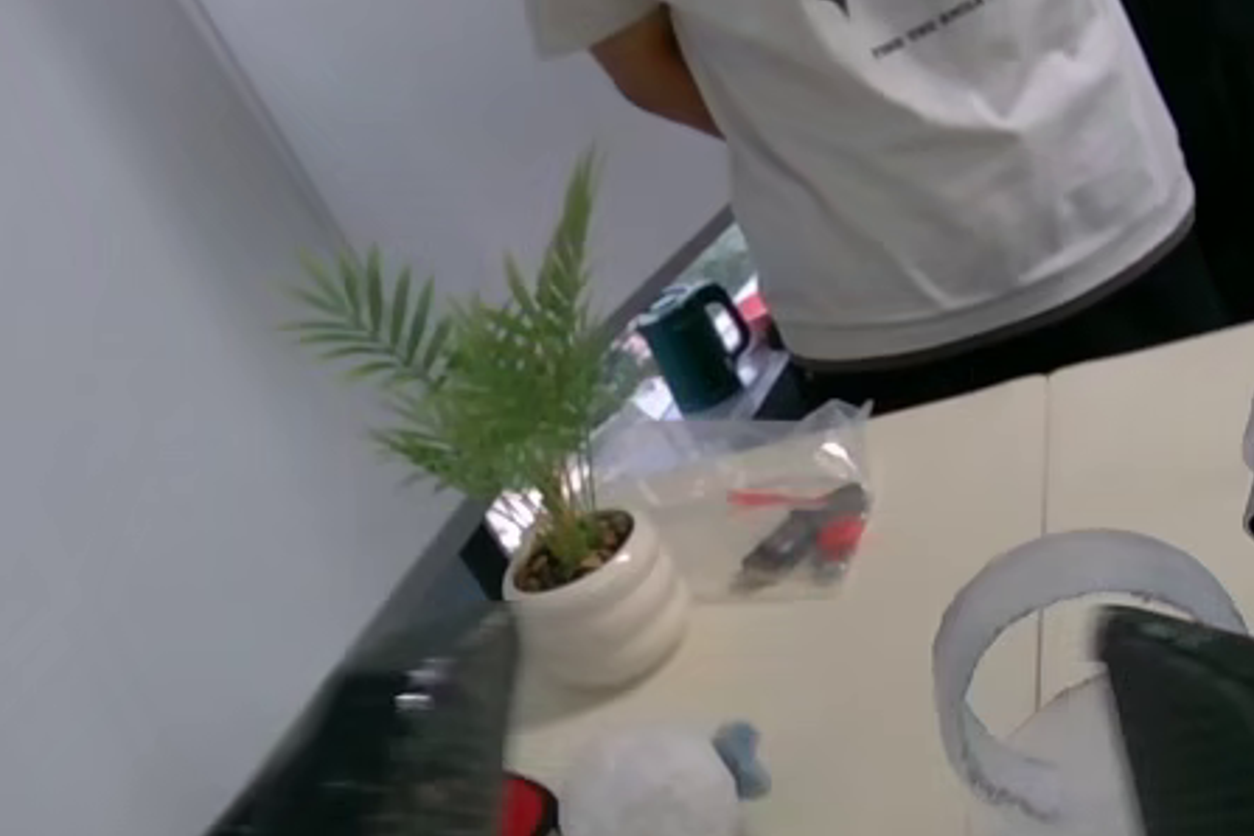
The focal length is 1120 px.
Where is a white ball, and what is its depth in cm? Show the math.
Location: (652, 809)
Endpoints: (562, 819), (739, 819)
Size in pixels = 739 - 562 = 177 px
Physical size: about 7.5 cm
Depth = focal length * physical size / size in pixels = 1120 * 7.5 / 177 = 47.5 cm
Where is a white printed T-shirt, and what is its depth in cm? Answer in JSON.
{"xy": [913, 51], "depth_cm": 82.5}
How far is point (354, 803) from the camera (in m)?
0.07
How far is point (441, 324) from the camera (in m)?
0.59
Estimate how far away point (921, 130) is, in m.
0.84
